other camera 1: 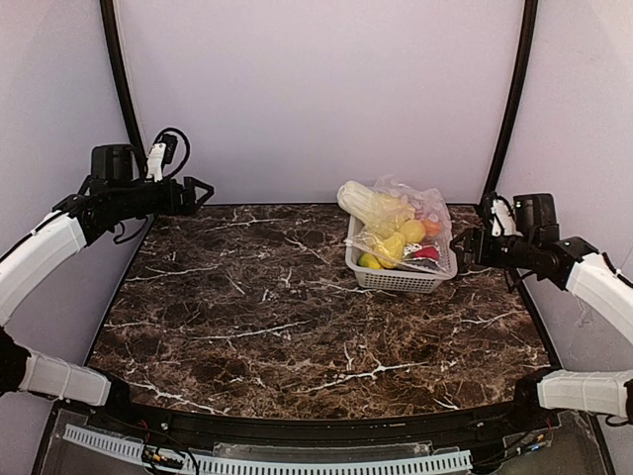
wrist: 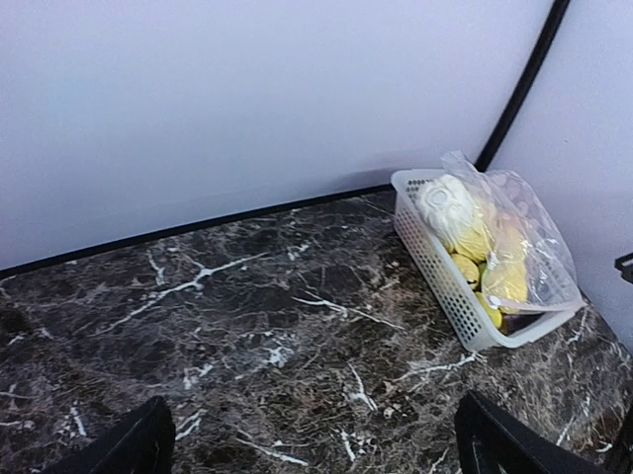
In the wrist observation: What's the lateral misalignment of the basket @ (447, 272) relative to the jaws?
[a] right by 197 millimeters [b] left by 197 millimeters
a
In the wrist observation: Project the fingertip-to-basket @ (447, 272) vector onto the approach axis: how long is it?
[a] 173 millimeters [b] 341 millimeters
b
